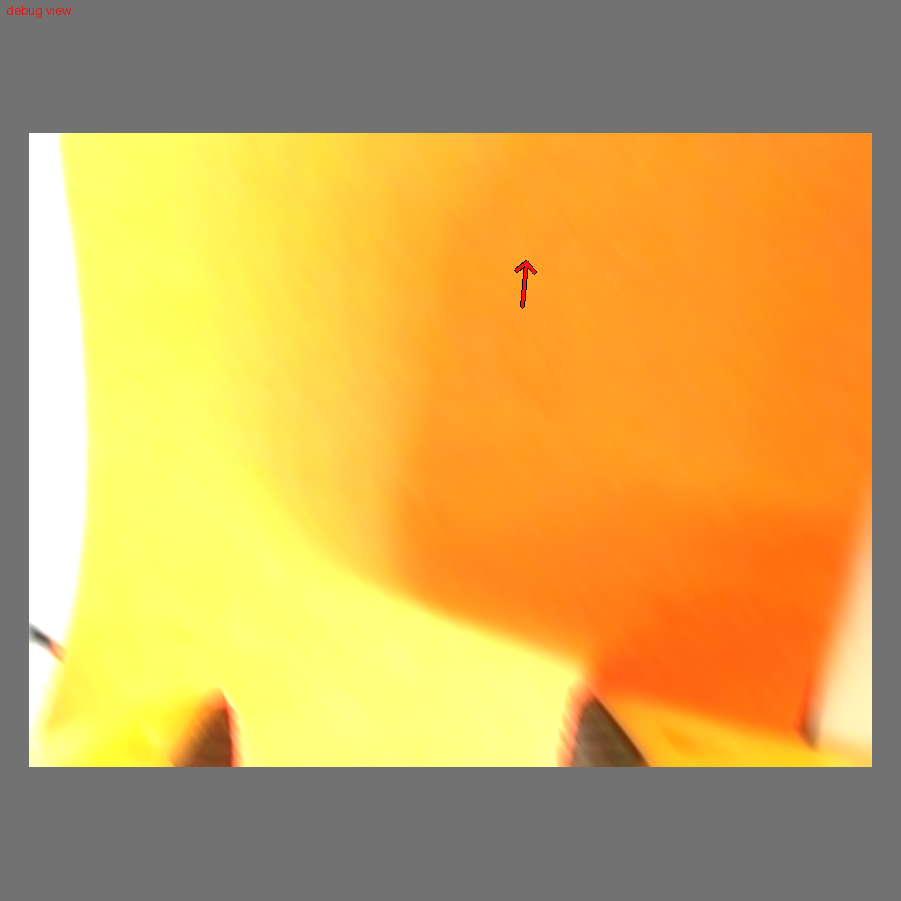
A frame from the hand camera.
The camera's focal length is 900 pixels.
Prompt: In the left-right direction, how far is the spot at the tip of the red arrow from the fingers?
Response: 0.011 m right, approximately.

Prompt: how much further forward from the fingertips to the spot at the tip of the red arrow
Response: That'd be 0.013 m.

